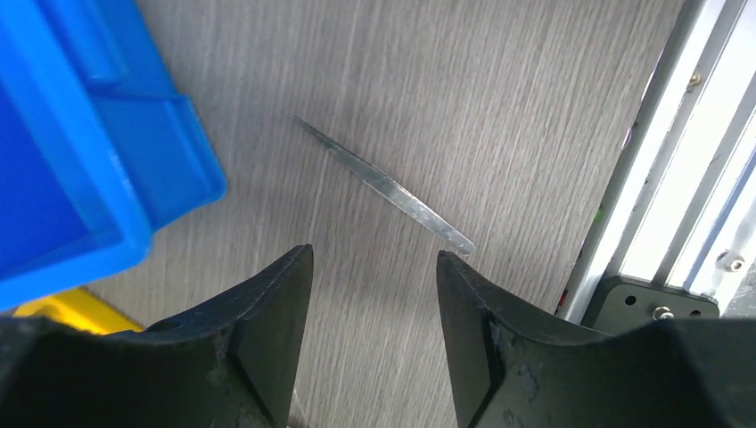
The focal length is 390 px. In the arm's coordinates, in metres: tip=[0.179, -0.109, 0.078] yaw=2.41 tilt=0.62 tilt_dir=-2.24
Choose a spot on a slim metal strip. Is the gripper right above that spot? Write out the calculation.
Slim metal strip: at (385, 185)
Spot straight below the gripper: (380, 212)
Gap right in the picture ≈ 0.003 m
Gap up in the picture ≈ 0.015 m
Picture right, in the arm's axes = (cos(yaw), sin(yaw)) = (cos(2.41), sin(2.41)) = (-0.744, 0.668)
Picture up, in the arm's axes = (-sin(yaw), cos(yaw)) = (-0.668, -0.744)
Move = gap right × picture right + gap up × picture up = 0.003 × (-0.744, 0.668) + 0.015 × (-0.668, -0.744) = (-0.012, -0.009) m
Target = tip + move = (0.179, -0.109) + (-0.012, -0.009) = (0.167, -0.118) m
Length of the move = √((-0.012)² + (-0.009)²) = 0.015 m
Lined up (within 0.02 m)? 0.015 < 0.02, so yes
